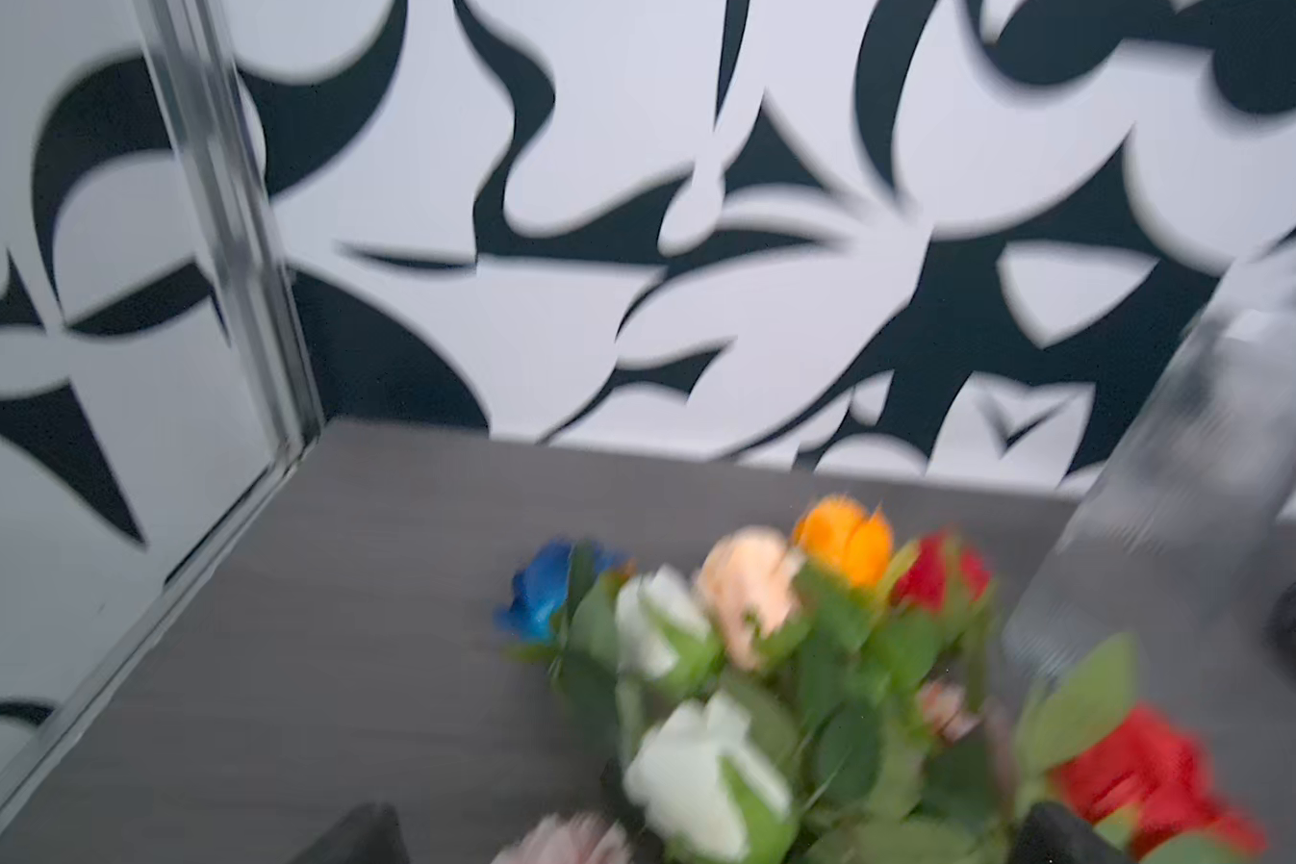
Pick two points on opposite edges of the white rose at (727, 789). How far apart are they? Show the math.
True size ~ 4.3 cm
Endpoints: (667, 841), (765, 758)
Size in pixels = sqrt((765 - 667)**2 + (841 - 758)**2) = 128 px
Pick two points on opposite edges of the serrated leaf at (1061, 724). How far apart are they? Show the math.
True size ~ 7.1 cm
Endpoints: (1018, 761), (1136, 662)
Size in pixels = sqrt((1136 - 1018)**2 + (761 - 662)**2) = 154 px
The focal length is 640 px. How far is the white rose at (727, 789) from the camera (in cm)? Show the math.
Distance = focal length * true size / size in pixels = 640 * 4.3 / 128 = 21.5 cm
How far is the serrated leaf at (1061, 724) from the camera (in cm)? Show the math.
Distance = focal length * true size / size in pixels = 640 * 7.1 / 154 = 29.5 cm
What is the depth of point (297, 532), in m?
0.417
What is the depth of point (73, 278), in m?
0.356
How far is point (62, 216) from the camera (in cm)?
34.6
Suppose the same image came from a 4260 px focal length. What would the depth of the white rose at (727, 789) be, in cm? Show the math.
Distance = focal length * true size / size in pixels = 4260 * 4.3 / 128 = 143.1 cm
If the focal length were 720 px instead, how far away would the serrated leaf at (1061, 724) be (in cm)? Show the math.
Distance = focal length * true size / size in pixels = 720 * 7.1 / 154 = 33.2 cm
